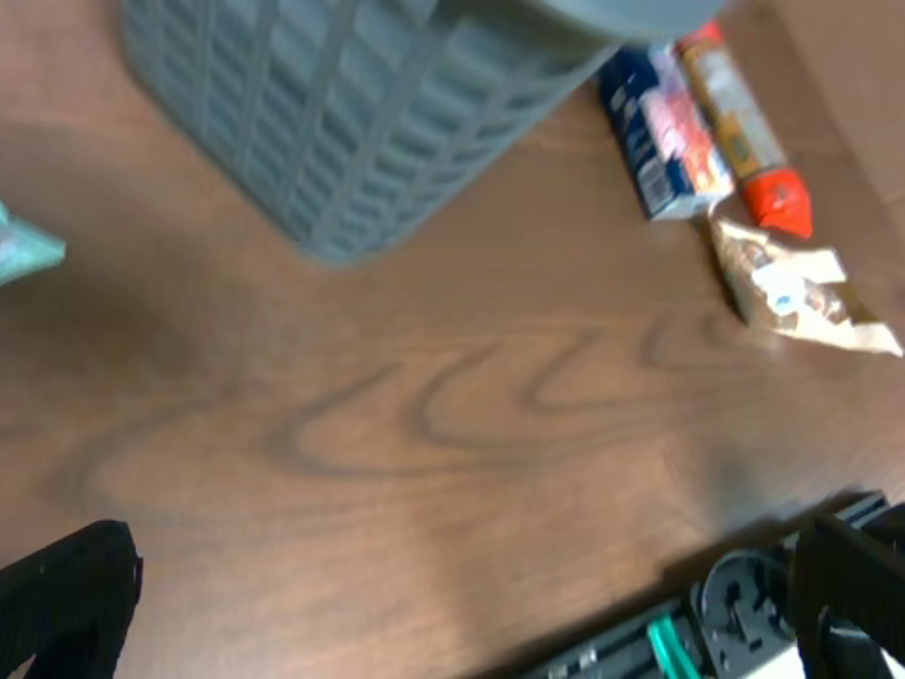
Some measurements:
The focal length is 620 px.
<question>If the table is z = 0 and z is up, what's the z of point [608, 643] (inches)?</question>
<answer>Its height is 0.7 inches.</answer>
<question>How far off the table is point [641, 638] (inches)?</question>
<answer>It's 0.8 inches up.</answer>
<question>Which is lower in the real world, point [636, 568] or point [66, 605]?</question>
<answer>Point [636, 568] is lower.</answer>
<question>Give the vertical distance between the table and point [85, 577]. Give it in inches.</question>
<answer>It's 10.5 inches up.</answer>
